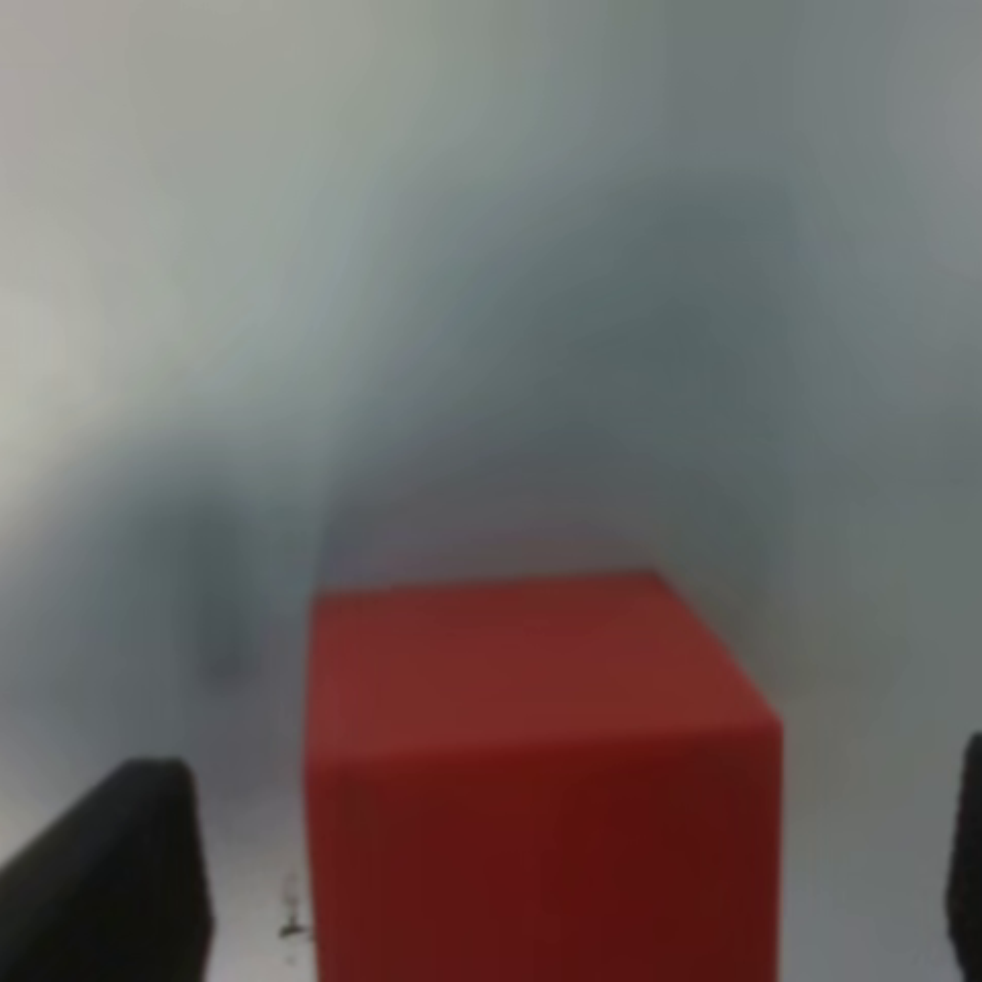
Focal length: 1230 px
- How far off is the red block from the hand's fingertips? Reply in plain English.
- The gap from the gripper tips to the red block is around 28 mm.
